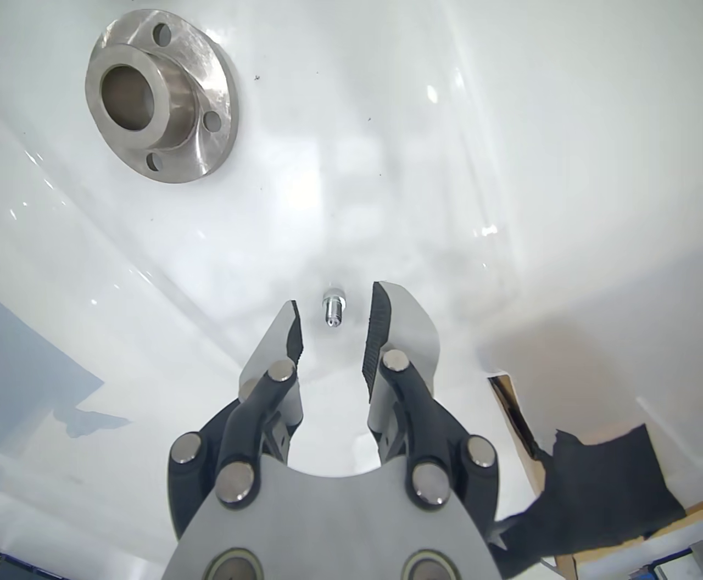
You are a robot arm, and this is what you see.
the spot at pixel (485, 224) camera distance: 129 millimetres
Euclidean the spot at pixel (485, 224)–the small bolt located at (333, 311): 90 millimetres
range to the small bolt located at (333, 311): 142 millimetres
